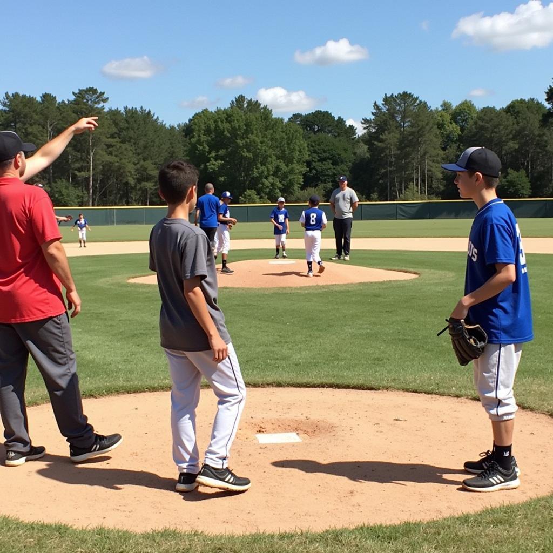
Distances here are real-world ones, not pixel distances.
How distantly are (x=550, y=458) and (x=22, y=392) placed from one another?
3526 millimetres

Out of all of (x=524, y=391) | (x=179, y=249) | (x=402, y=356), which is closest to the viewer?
(x=179, y=249)

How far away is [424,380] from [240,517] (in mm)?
3395

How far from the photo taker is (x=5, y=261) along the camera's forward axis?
171 inches

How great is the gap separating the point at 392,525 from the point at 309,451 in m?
1.35

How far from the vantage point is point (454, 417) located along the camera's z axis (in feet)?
18.2

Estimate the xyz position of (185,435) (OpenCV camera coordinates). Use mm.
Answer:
(-524, 912, 4012)

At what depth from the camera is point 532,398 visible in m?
6.00

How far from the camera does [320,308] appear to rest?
36.6 feet

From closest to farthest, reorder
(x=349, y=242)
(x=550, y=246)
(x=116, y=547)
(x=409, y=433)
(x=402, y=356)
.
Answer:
(x=116, y=547) < (x=409, y=433) < (x=402, y=356) < (x=349, y=242) < (x=550, y=246)

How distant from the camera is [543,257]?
19234mm

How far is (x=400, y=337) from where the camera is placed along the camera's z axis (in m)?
8.82

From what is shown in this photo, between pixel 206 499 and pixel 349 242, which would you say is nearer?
pixel 206 499

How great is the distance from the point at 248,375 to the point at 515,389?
2.52m

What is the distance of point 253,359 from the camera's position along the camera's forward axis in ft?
25.2

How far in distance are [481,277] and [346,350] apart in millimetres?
4233

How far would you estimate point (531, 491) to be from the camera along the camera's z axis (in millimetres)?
4035

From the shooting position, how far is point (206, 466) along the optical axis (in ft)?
13.0

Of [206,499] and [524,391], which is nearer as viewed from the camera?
[206,499]

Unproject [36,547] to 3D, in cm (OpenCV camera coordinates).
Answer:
(-111, 125, 322)

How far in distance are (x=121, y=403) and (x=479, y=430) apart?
3.00 meters

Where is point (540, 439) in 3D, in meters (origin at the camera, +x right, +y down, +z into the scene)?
(1.90, 1.17, 5.02)

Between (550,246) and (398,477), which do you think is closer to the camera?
(398,477)
